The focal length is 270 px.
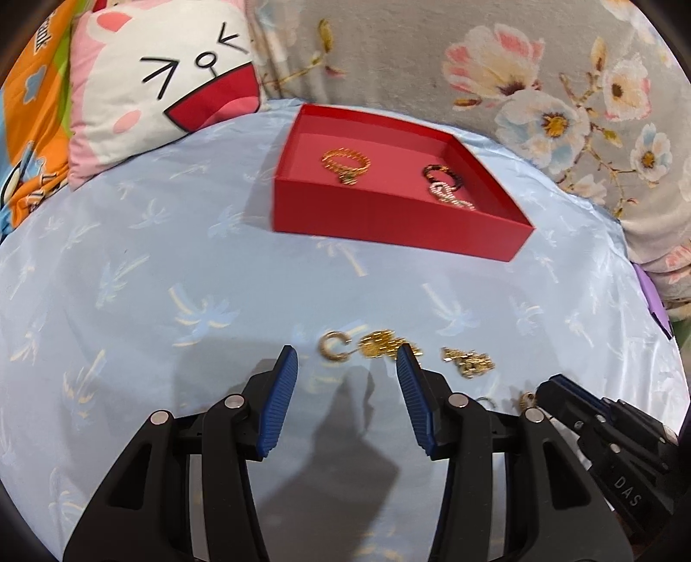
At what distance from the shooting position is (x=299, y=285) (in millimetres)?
172

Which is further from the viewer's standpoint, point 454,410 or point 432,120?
point 432,120

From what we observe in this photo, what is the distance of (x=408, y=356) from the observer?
10.7 centimetres

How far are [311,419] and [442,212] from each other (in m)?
0.170

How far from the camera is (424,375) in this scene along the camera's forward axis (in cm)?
9.3

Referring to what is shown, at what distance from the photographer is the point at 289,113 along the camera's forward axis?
35.9cm

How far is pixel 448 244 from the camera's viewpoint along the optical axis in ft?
0.723

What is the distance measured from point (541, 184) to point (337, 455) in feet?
1.815

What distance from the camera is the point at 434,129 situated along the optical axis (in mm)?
351

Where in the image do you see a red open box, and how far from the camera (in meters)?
[389,216], 0.196 meters

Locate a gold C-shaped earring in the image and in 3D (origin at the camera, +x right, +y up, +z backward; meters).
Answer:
(333, 346), at (-0.007, -0.037, -0.148)

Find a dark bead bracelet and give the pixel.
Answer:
[445, 175]

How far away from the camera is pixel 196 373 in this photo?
0.119 meters

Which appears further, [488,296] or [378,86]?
[378,86]

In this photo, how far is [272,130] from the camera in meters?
0.337

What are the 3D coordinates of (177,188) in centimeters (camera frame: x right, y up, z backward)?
(-17.3, 9.5, -22.2)

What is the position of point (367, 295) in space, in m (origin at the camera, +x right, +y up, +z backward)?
(0.015, -0.010, -0.178)

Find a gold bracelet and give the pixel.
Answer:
(347, 163)

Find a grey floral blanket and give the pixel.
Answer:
[518,65]

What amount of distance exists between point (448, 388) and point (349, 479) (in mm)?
67

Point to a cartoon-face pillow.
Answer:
(164, 78)

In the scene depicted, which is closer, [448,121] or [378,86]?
[378,86]

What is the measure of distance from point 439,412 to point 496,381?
109mm
